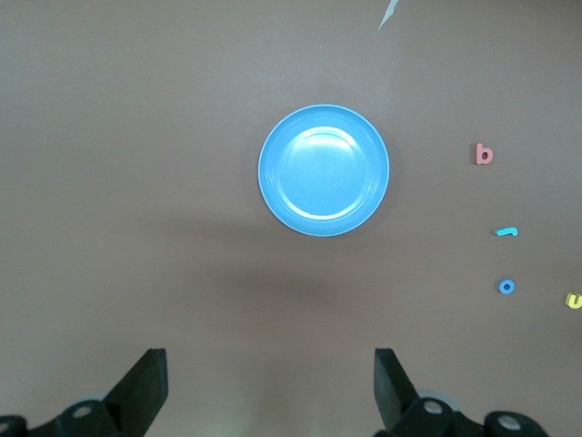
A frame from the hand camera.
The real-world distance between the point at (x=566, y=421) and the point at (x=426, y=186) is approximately 51.2 centimeters.
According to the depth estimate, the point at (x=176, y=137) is 54.0 centimeters from the camera.
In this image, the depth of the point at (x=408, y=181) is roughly 55.7 centimeters.
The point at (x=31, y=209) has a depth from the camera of 55.8 centimeters.
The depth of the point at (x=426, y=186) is 55.9 centimeters.
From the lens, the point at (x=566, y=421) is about 63.8 centimeters away.
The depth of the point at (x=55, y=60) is 51.7 centimeters.
